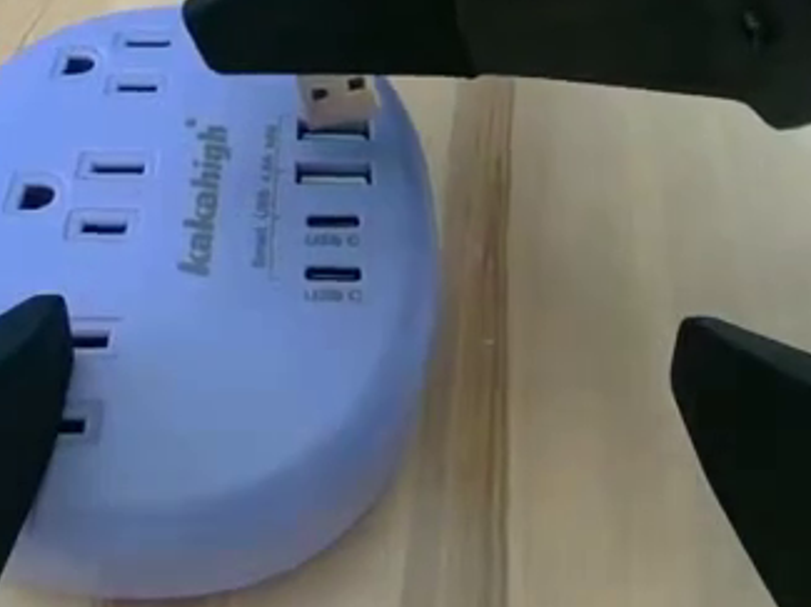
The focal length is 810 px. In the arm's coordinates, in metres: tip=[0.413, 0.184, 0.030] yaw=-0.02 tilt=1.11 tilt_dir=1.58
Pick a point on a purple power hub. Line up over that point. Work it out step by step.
Purple power hub: at (135, 335)
Spot straight below the gripper: (377, 357)
Error right in the picture ≈ -0.033 m
Error up in the picture ≈ 0.003 m
Picture right, in the arm's axes = (cos(yaw), sin(yaw)) = (cos(-0.02), sin(-0.02)) = (1.000, -0.020)
Picture up, in the arm's axes = (-sin(yaw), cos(yaw)) = (0.020, 1.000)
Move = error right · picture right + error up · picture up = -0.033 · (1.000, -0.020) + 0.003 · (0.020, 1.000) = (-0.033, 0.004) m
New position = tip + move = (0.413, 0.184) + (-0.033, 0.004) = (0.380, 0.188) m
Length of the move = √((-0.033)² + 0.004²) = 0.033 m
Lined up before the move (within 0.02 m)? 0.033 ≥ 0.02, so no
